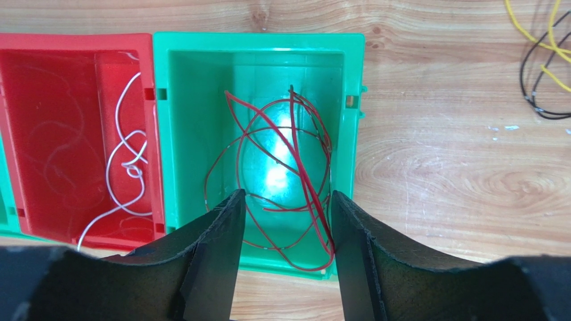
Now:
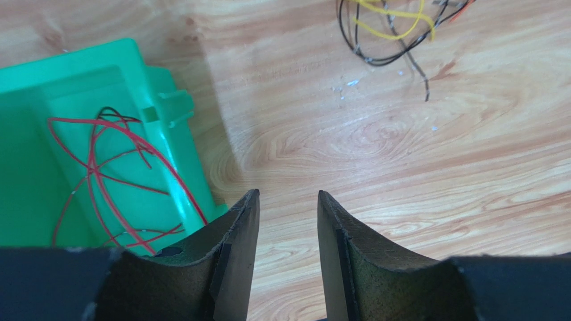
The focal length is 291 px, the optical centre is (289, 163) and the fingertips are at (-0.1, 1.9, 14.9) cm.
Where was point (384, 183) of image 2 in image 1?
[506, 236]
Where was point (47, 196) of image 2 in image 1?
[212, 143]
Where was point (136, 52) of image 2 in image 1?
[363, 47]
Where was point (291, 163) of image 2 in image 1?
[417, 184]
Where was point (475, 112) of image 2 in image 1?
out of view
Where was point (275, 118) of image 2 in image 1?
[421, 138]
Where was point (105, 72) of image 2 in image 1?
[318, 55]
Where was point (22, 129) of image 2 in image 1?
[212, 82]
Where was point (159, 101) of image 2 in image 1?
[361, 93]
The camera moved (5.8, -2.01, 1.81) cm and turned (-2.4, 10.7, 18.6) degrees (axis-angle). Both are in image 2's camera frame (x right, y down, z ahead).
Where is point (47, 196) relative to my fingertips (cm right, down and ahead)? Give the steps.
Same point in image 1: (212, 143)
Lens distortion: small
Corrected for the turn = (212, 143) rotated by (2.4, -10.7, -18.6) degrees = (146, 166)
Parallax in x = 146 - 47 = 99 px
Pixels from centre = 146 - 289 = -143 px
Depth = (focal length * move right - pixels from centre * move ahead) / parallax = (291 * 5.8 - (-143) * 1.81) / 99 = (1687.8 - (-258.83)) / 99 = 1946.63 / 99 = 19.7 cm
Right of the camera ≈ -16.7 cm
Down from the camera ≈ 2.3 cm
From the fingertips = (right, down, depth) - fingertips = (-16.7, 2.3, 19.7) - (-0.1, 1.9, 14.9) = (-16.6, 0.4, 4.8) cm
Is that point where the fingertips would close? no
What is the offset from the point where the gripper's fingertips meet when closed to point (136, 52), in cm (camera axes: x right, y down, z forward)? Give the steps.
Same point in image 1: (363, 47)
Lens distortion: small
Corrected for the turn = (363, 47) rotated by (2.4, -10.7, -18.6) degrees = (266, 26)
Parallax in x = 266 - 136 = 130 px
Pixels from centre = 266 - 289 = -23 px
Depth = (focal length * move right - pixels from centre * move ahead) / parallax = (291 * 5.8 - (-23) * 1.81) / 130 = (1687.8 - (-41.63)) / 130 = 1729.43 / 130 = 13.3 cm
Right of the camera = (x - centre x) * depth / focal length = (136 - 289) * 13.3 / 291 = -7.0 cm
Down from the camera = (y - centre y) * depth / focal length = (52 - 163) * 13.3 / 291 = -5.1 cm
From the fingertips = (right, down, depth) - fingertips = (-7.0, -5.1, 13.3) - (-0.1, 1.9, 14.9) = (-6.9, -7.0, -1.6) cm
Is that point where the fingertips would close? no
